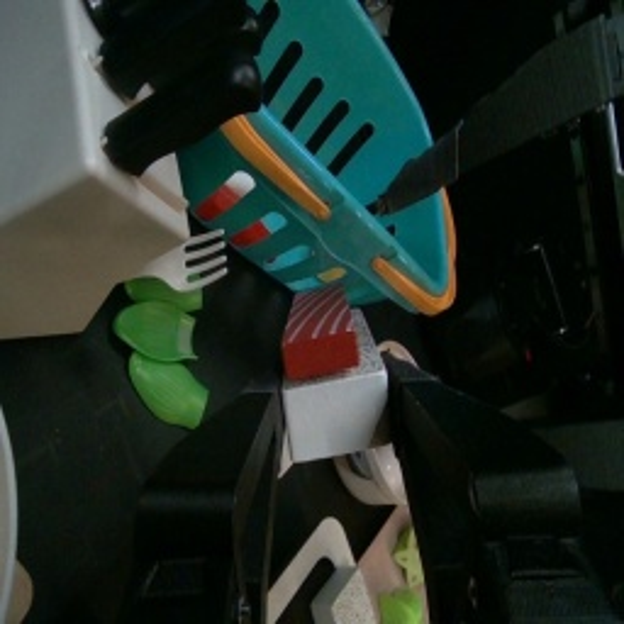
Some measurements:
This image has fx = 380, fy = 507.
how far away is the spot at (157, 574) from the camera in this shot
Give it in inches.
around 2.8 inches
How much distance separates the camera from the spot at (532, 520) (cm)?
around 7.0 centimetres
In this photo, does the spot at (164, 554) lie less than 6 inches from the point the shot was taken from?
yes
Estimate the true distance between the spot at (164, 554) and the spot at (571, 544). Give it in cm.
around 7.5 centimetres
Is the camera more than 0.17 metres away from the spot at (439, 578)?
no
